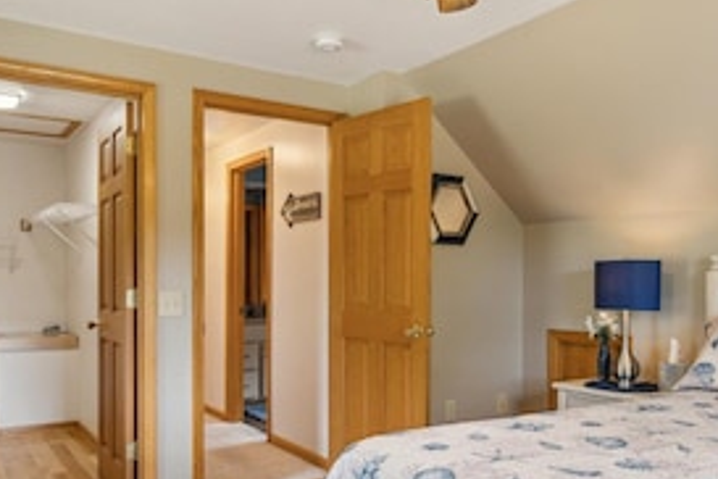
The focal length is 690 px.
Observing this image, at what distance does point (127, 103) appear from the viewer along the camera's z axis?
386cm

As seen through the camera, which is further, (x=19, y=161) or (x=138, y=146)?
(x=19, y=161)

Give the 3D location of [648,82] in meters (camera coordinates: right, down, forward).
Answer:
(1.33, -0.70, 3.13)

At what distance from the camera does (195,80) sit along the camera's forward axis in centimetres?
373

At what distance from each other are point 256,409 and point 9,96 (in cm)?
303

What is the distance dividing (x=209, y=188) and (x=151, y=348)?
2.86 metres

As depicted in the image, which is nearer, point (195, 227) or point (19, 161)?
point (195, 227)

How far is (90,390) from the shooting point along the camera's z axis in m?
5.11

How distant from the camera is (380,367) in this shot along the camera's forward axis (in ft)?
11.9

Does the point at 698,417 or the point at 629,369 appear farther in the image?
the point at 629,369

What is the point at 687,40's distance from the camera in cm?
283

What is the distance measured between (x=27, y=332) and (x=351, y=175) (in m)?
3.63

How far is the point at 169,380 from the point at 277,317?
162cm

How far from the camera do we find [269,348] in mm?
5213

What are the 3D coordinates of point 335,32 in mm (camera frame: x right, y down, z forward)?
(-100, -966, 3389)

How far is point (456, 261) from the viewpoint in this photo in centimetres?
438

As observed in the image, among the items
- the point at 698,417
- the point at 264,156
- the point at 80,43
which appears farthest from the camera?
the point at 264,156

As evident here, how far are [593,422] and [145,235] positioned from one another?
2.35m

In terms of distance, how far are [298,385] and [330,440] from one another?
29.2 inches

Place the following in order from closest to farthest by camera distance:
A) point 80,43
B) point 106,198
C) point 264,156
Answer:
point 80,43 < point 106,198 < point 264,156

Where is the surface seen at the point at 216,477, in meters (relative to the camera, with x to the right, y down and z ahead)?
(-0.84, 1.43, 4.11)

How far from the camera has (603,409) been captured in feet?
7.98

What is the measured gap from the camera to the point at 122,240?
382 centimetres
